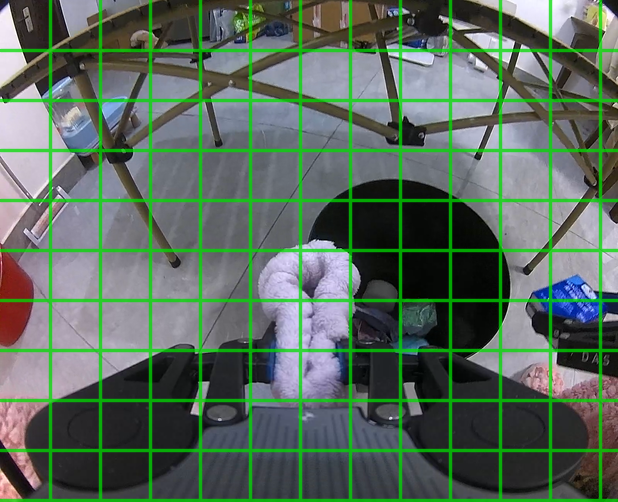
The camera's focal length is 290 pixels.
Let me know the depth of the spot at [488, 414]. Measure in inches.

Approximately 2.0 inches.

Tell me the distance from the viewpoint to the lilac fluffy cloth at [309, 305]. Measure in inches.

Depth: 5.3 inches.

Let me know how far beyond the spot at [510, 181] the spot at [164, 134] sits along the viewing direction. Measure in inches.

Roughly 5.6 inches farther from the camera.

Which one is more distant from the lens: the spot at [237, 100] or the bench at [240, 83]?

Farther: the spot at [237, 100]

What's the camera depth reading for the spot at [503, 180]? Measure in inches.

The camera is 28.8 inches from the spot at [503, 180].

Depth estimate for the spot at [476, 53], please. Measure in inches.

That's 7.9 inches.

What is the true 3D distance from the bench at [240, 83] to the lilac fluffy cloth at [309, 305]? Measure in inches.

Looks like 9.8 inches.

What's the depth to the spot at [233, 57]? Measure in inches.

I'd estimate 51.4 inches.

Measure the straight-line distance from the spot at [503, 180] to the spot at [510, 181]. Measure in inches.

Just about 1.1 inches.

